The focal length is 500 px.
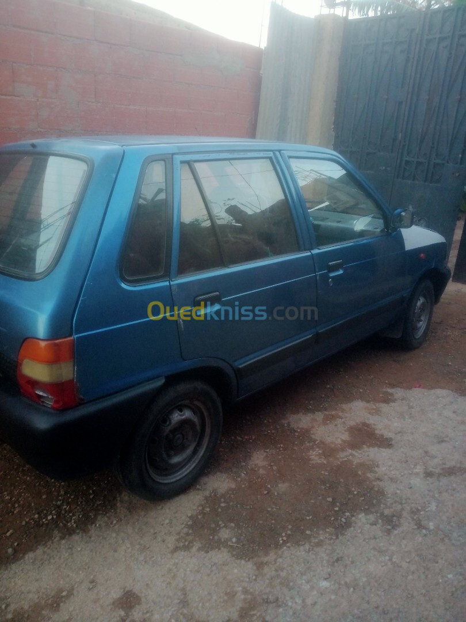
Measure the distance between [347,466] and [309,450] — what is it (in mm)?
256

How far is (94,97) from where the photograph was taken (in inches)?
170

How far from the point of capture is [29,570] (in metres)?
2.14

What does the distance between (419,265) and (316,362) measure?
55.3 inches

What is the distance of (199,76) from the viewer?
5.11 meters

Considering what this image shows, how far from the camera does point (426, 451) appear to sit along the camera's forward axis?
2.98 metres

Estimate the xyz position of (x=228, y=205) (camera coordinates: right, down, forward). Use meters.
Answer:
(-0.02, -0.55, 2.59)

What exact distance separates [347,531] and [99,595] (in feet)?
3.77

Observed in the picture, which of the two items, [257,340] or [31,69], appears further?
[31,69]

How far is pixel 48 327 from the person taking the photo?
186 cm

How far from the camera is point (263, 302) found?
2.71 metres

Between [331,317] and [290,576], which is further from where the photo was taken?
[331,317]

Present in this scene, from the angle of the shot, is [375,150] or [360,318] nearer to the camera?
[360,318]

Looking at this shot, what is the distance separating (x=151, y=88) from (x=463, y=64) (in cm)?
363

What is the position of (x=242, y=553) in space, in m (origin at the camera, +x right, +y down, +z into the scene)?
(0.04, 1.10, 2.24)

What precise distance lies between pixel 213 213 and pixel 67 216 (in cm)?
74

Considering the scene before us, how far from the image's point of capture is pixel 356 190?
3.57m

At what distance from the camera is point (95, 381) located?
6.57ft

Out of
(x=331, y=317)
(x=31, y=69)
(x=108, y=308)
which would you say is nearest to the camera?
(x=108, y=308)

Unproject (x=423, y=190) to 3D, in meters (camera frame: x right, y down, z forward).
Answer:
(2.42, -1.53, 6.31)

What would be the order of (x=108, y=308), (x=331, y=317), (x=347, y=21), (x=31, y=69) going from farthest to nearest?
(x=347, y=21) > (x=31, y=69) > (x=331, y=317) > (x=108, y=308)

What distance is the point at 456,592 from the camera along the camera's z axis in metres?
2.04

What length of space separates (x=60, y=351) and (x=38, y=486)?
1124mm
